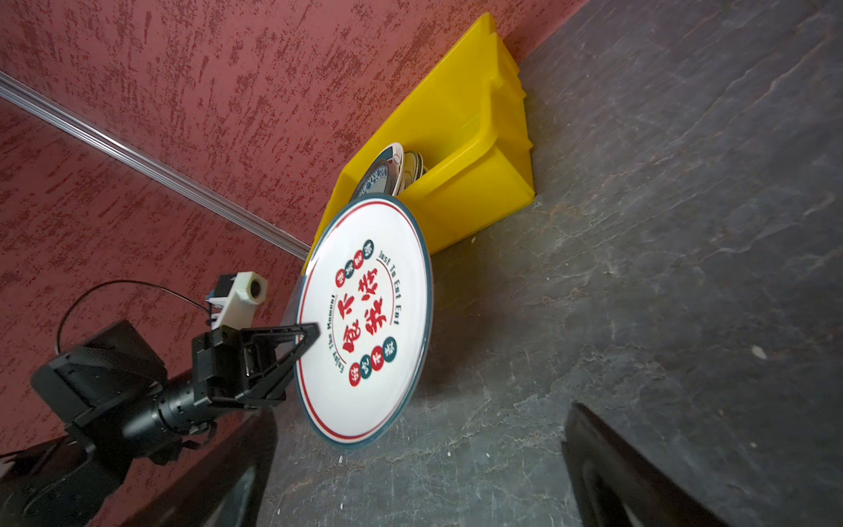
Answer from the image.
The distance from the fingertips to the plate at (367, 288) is 18.3 cm.
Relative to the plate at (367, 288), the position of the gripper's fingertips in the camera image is lower.
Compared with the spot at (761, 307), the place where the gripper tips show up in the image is lower.
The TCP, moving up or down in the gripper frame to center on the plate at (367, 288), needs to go 5.8 cm down.
